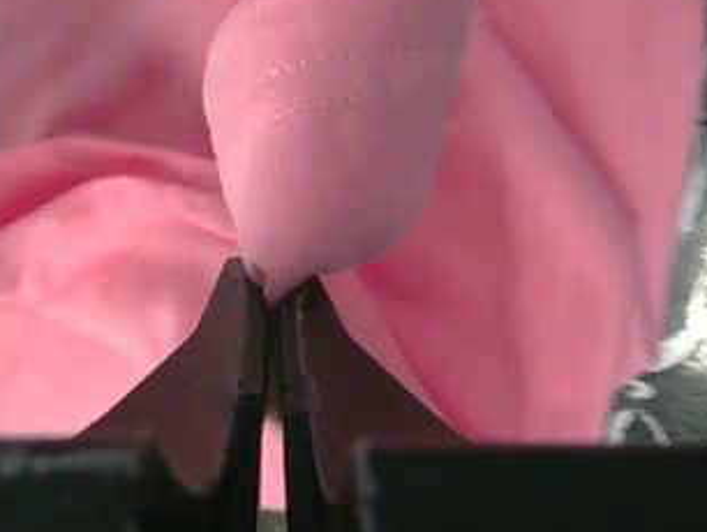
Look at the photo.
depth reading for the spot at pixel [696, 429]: 254 millimeters
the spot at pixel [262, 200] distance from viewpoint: 133 millimeters
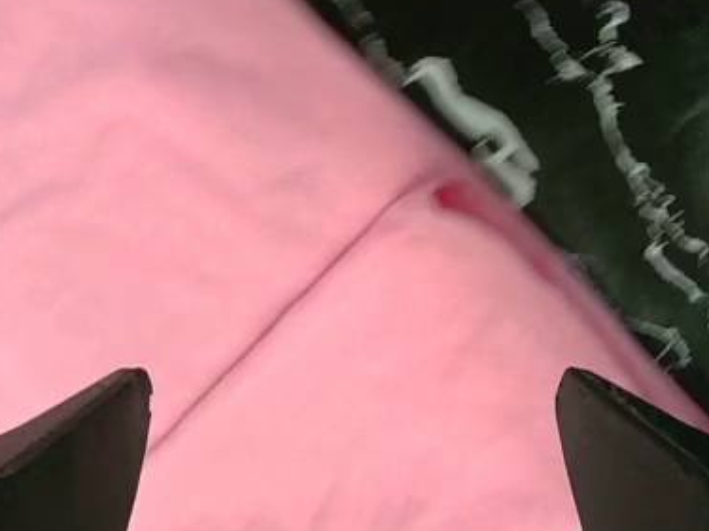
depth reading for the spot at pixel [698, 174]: 204 millimeters
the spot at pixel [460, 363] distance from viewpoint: 253 millimeters
